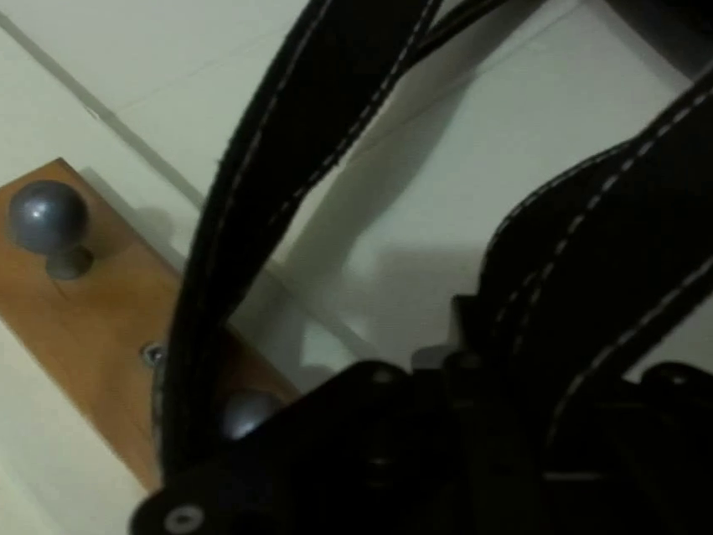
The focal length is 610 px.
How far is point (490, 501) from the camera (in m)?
0.08
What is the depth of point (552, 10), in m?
0.33
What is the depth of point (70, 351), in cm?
16.6
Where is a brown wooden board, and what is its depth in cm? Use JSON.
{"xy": [90, 326], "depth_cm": 17.0}
